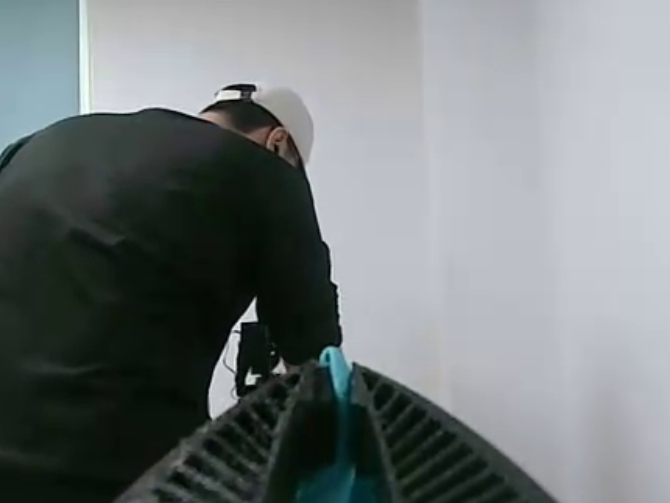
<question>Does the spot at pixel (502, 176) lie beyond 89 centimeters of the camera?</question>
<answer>yes</answer>
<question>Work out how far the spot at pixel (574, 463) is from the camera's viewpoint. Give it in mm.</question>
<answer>Depth: 1152 millimeters.</answer>
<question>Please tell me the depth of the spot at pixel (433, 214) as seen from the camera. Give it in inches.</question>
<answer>Looks like 52.5 inches.</answer>
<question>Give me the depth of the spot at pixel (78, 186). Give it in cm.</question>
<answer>The depth is 78.6 centimeters.</answer>
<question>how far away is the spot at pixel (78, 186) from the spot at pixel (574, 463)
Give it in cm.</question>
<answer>Around 87.4 centimeters.</answer>
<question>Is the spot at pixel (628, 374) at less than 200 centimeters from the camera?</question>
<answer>yes</answer>
